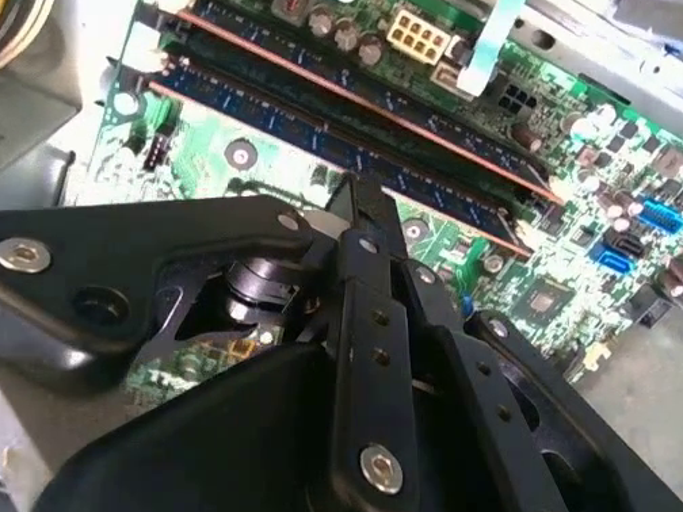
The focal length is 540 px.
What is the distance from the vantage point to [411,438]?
0.070 meters

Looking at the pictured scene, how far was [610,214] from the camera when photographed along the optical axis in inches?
8.20

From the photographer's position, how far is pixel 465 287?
235 mm

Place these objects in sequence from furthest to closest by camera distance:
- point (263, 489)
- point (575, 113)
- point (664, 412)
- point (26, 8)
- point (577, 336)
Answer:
1. point (577, 336)
2. point (664, 412)
3. point (575, 113)
4. point (26, 8)
5. point (263, 489)

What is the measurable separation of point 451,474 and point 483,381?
17 mm

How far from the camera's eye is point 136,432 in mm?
62

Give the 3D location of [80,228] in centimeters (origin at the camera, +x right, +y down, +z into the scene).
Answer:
(-3.9, -0.4, 7.9)

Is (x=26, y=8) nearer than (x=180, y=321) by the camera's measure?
No

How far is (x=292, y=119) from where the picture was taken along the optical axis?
0.175 metres

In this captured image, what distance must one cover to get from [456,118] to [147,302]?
0.149m

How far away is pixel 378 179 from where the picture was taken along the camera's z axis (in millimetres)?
171

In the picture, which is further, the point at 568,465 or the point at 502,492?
the point at 568,465

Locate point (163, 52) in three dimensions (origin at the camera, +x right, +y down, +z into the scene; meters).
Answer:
(-0.056, -0.065, 0.167)

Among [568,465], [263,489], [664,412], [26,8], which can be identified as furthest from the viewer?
[664,412]

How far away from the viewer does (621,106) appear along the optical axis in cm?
19.4

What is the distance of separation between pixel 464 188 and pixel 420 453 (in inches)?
5.51

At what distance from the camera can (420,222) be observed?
0.215 metres

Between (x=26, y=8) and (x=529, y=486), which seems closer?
(x=529, y=486)

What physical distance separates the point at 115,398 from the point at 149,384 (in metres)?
0.202

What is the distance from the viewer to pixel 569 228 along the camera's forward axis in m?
0.221

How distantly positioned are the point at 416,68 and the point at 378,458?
147 millimetres

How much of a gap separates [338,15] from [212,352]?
15.7cm

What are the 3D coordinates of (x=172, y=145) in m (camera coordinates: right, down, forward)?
(-0.062, -0.041, 0.195)
